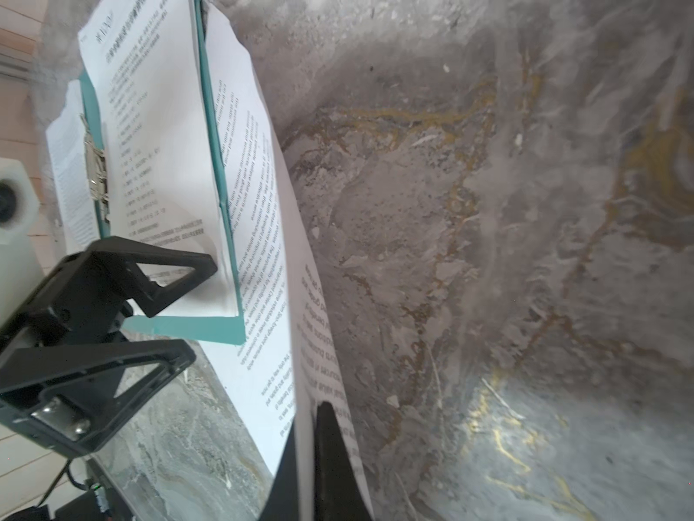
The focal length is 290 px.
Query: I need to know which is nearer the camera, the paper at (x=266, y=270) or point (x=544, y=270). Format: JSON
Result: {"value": "point (x=544, y=270)"}
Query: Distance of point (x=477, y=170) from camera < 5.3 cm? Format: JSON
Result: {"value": false}
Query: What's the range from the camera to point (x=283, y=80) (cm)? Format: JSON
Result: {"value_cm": 15.6}
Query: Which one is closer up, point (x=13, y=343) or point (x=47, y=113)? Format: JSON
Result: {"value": "point (x=13, y=343)"}
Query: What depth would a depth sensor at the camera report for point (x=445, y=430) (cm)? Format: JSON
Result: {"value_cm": 13.0}
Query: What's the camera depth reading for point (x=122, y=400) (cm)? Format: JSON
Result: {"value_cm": 14.0}
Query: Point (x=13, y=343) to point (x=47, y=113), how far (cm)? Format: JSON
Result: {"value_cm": 56.5}
